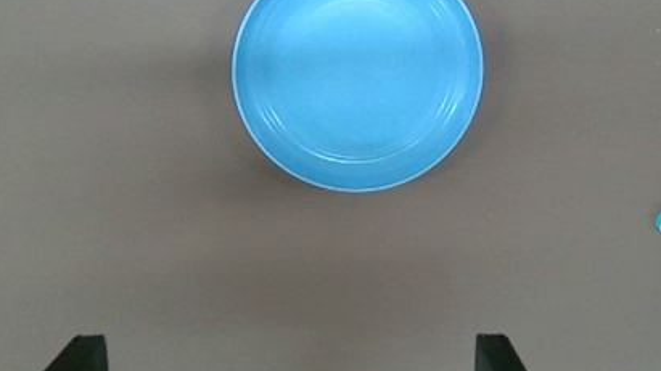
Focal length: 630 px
From the current fingertip position, the blue plate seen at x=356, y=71 is reached by moving 29 millimetres right, 66 millimetres up and 355 millimetres forward.
